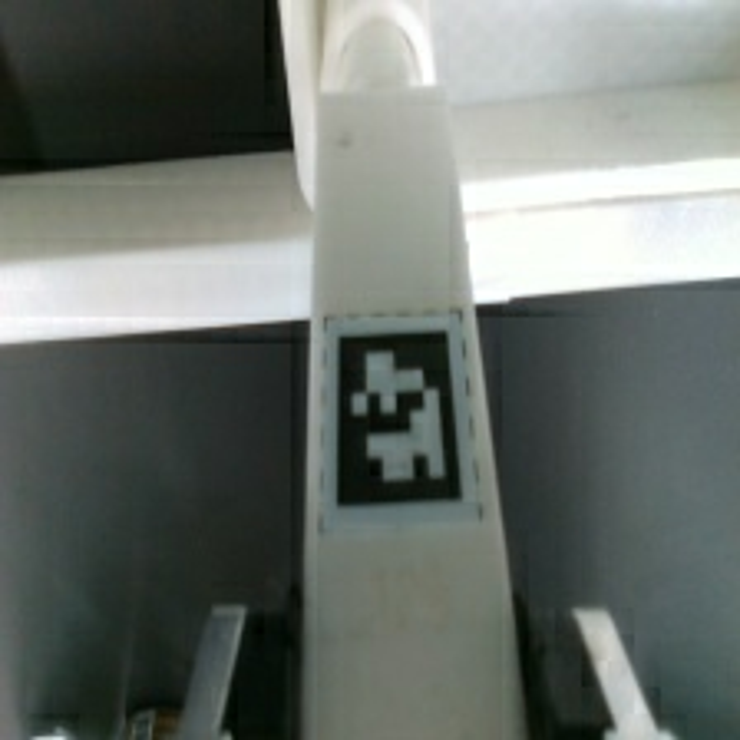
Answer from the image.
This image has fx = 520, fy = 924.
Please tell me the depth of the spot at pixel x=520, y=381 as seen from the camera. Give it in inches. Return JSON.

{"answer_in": 9.5}

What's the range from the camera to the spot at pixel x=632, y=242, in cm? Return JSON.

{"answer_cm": 17.3}

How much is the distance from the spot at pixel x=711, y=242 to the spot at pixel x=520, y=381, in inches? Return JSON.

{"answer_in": 3.4}

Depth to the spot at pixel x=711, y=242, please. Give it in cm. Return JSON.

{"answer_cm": 17.5}

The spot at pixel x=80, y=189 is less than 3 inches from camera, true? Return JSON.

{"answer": false}

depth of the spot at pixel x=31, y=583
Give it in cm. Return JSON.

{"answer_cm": 30.7}

